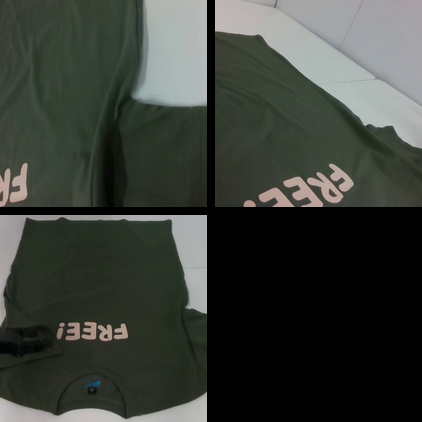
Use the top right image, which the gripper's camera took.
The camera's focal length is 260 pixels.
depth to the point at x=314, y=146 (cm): 43.0
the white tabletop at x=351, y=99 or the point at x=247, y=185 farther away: white tabletop at x=351, y=99
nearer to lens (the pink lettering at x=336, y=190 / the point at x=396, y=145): pink lettering at x=336, y=190
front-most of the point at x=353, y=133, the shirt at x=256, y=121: shirt at x=256, y=121
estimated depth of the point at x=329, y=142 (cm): 45.8
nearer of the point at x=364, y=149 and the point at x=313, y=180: point at x=313, y=180
